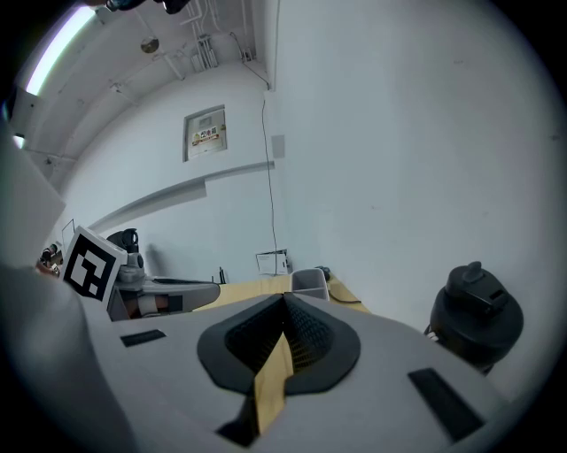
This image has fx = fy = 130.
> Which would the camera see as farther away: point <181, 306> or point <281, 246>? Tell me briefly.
Ranking point <181, 306> and point <281, 246> by depth, the farther comes out as point <281, 246>.
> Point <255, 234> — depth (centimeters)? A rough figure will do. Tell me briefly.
The camera sees point <255, 234> at a depth of 118 cm.
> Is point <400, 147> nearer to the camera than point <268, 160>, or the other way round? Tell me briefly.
Out of point <268, 160> and point <400, 147>, closest to the camera is point <400, 147>.
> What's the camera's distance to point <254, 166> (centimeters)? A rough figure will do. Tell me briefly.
The camera is separated from point <254, 166> by 110 cm.
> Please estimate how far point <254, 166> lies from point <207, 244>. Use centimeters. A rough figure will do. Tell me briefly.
Measured in 3D, the distance from point <254, 166> to point <207, 244> is 86 cm.
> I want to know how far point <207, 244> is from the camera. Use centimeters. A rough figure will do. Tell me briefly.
The z-distance from the camera to point <207, 244> is 119 cm.
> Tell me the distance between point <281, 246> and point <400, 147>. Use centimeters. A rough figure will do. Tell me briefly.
The Euclidean distance from point <281, 246> to point <400, 147> measures 112 cm.
